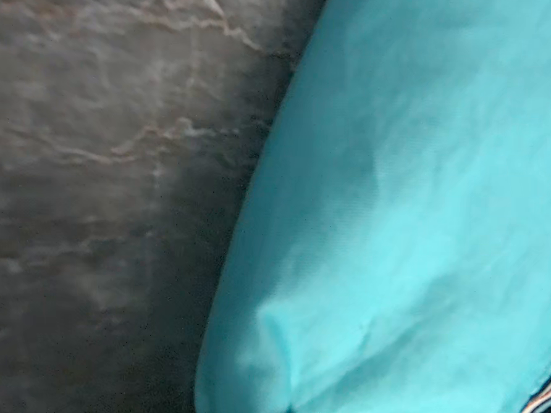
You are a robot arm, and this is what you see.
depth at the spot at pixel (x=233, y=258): 8.2 centimetres.
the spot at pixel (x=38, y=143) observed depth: 5.7 centimetres.
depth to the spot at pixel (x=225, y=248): 8.7 centimetres.
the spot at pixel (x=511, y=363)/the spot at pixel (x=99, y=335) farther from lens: The spot at pixel (x=511, y=363).
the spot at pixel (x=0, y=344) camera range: 6.1 centimetres.
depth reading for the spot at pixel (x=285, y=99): 8.1 centimetres.
